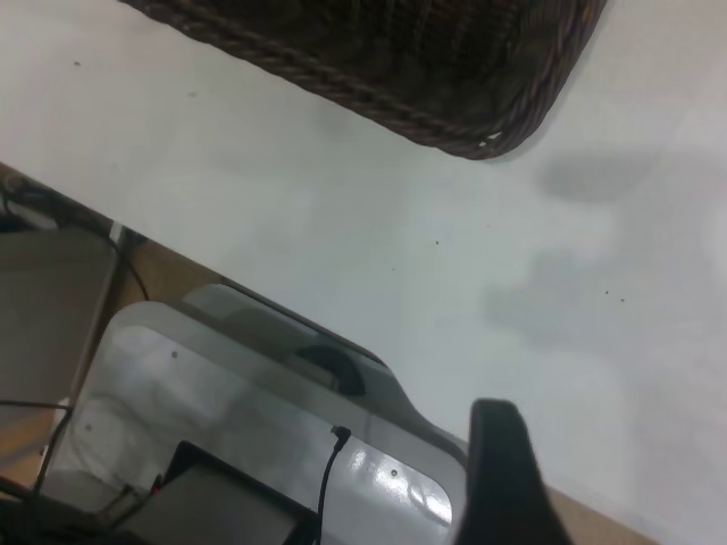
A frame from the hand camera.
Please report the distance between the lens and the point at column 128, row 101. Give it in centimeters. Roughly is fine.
Maybe 48 cm.

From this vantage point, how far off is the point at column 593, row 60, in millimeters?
That's 405 mm.

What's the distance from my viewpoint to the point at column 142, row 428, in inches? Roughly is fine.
That's 34 in.

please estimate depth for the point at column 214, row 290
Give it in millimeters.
Roughly 1048 mm from the viewpoint.

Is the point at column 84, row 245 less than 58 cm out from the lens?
No.

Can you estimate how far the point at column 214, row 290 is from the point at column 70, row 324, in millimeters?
It comes to 461 mm.

